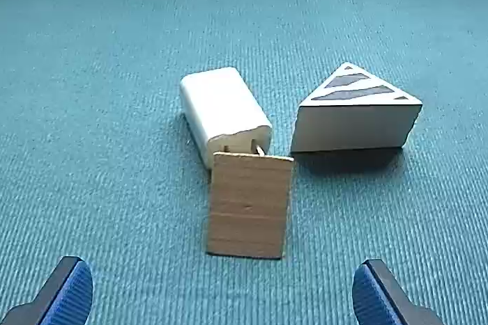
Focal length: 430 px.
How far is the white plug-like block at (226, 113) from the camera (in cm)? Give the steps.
Physical size ≈ 3.1 cm
Endpoints: (189, 127), (256, 102)
Size in the image = sqrt((256 - 189)^2 + (127 - 102)^2) = 72 px
Distance = focal length * physical size / size in the image = 430 * 3.1 / 72 = 18.5 cm
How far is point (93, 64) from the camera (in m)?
0.237
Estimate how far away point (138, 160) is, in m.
0.191
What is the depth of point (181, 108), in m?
0.213
